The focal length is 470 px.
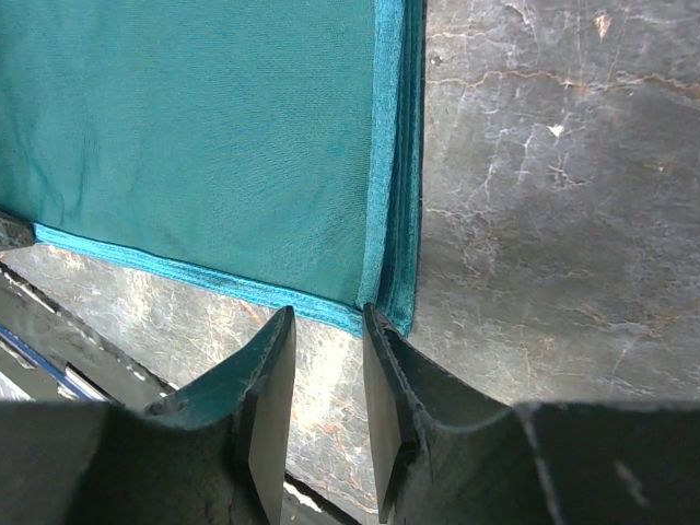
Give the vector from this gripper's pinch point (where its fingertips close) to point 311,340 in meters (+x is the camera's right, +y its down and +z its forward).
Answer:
(-0.009, 0.014, 0.042)

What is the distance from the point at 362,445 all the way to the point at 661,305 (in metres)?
0.126

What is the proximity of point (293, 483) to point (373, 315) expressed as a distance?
14.5 cm

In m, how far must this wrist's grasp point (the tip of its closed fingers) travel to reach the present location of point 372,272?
0.021

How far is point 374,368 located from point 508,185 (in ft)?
0.208

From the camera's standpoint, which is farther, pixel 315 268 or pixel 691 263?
pixel 315 268

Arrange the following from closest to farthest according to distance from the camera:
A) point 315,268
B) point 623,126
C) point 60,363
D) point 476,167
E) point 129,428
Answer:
point 129,428
point 623,126
point 476,167
point 315,268
point 60,363

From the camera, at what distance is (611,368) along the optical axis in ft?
0.447

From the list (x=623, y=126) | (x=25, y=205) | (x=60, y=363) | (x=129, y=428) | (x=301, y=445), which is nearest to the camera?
(x=129, y=428)

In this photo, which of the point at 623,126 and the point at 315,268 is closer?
the point at 623,126

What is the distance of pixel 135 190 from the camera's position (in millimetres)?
205

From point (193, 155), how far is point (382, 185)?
0.082 metres

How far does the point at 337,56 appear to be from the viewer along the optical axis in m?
0.138

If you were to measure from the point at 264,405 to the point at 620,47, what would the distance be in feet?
0.355

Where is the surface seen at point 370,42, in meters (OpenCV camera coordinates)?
(0.006, -0.061, 0.132)

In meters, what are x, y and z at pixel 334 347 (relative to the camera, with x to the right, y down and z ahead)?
(-0.006, 0.033, 0.186)

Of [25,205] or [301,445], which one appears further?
[25,205]

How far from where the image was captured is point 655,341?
0.420 feet

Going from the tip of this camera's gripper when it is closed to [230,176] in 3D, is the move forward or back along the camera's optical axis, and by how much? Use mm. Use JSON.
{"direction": "forward", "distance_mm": 26}

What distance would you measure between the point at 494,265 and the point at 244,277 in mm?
100

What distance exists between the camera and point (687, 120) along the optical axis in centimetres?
10.7

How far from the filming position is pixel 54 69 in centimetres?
20.1

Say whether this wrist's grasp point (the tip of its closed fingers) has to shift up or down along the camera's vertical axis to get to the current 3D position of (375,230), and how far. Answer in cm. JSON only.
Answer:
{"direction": "up", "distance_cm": 2.7}

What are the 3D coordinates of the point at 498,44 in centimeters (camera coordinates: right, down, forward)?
(3.7, -5.4, 11.9)

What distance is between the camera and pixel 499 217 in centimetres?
13.5

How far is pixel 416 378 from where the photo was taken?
0.090 m

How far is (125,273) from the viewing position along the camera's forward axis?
239 millimetres
